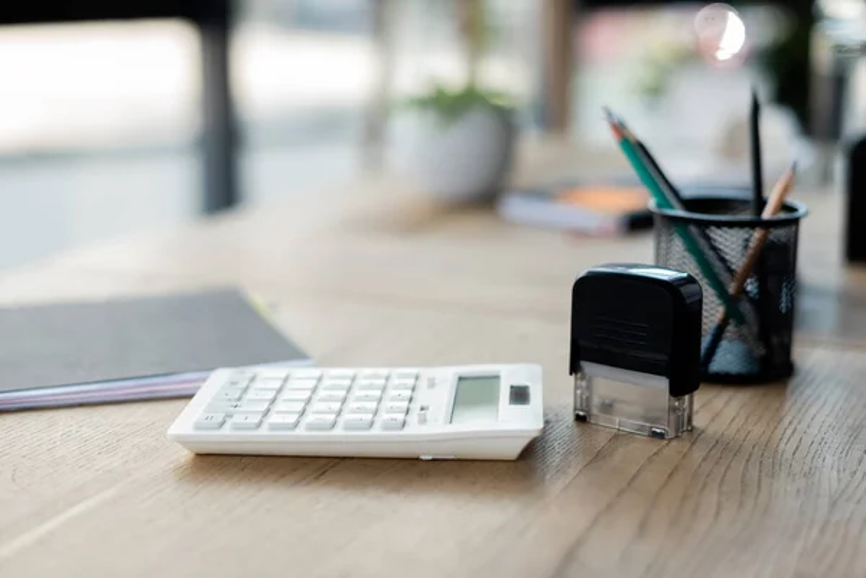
The white calculator — how long is it?
A. 0.091 metres B. 0.166 metres C. 0.305 metres D. 0.050 metres
Answer:
B
Tell me how long the black mesh pencil holder is, end to end.
A. 0.046 metres B. 0.207 metres C. 0.098 metres
Answer:
C
Before the grasp: does the black self-inking stamp fit within a 0.1 metres grip aperture?
A. Yes B. No
Answer:
A
